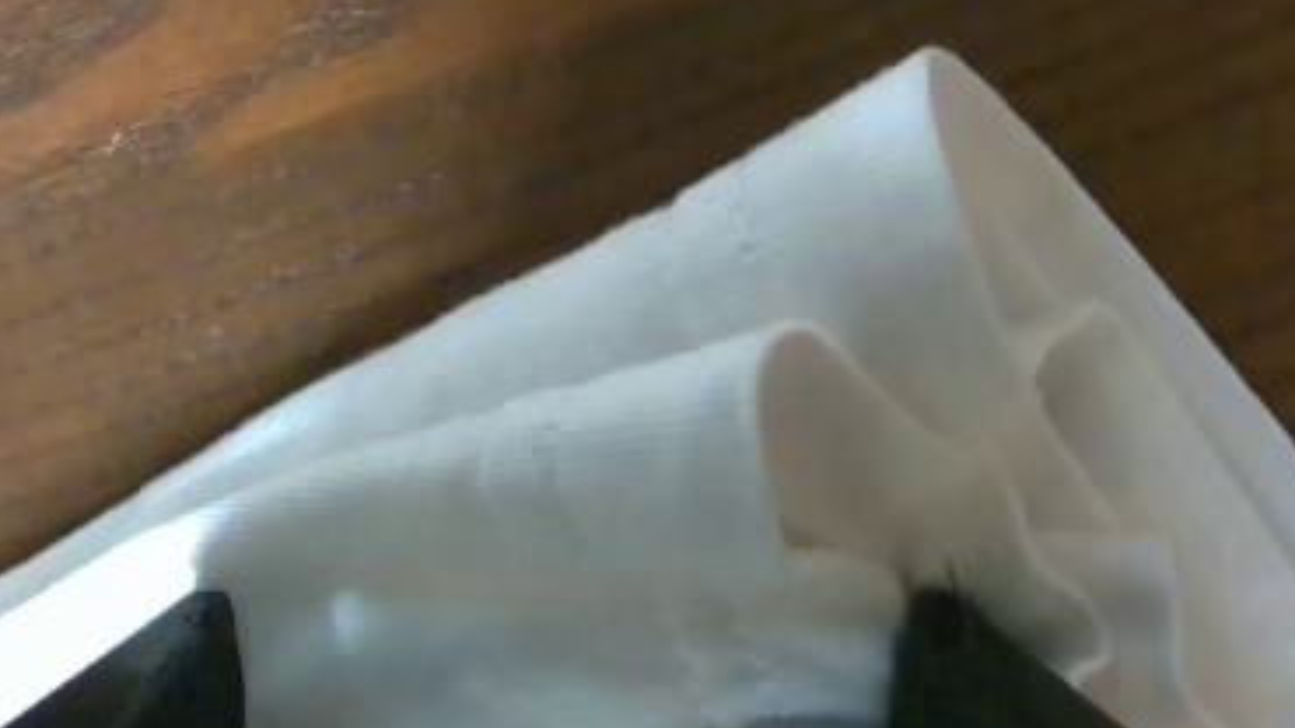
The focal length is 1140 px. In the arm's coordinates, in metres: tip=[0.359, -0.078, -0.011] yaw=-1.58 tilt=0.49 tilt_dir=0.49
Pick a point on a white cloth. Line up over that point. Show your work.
White cloth: pixel (568, 540)
Going straight down, the gripper lands at: (579, 682)
Gap right in the image ≈ -0.001 m
Gap up in the image ≈ 0.013 m
Image right, in the arm's axes = (cos(yaw), sin(yaw)) = (cos(-1.58), sin(-1.58)) = (-0.009, -1.000)
Image up, in the arm's axes = (-sin(yaw), cos(yaw)) = (1.000, -0.009)
Move = gap right × image right + gap up × image up = -0.001 × (-0.009, -1.000) + 0.013 × (1.000, -0.009) = (0.013, 0.001) m
Target = tip + move = (0.359, -0.078) + (0.013, 0.001) = (0.372, -0.077) m
Length of the move = √(0.013² + 0.001²) = 0.013 m
Lined up to begin with (within 0.02 m)? 0.013 < 0.02, so yes
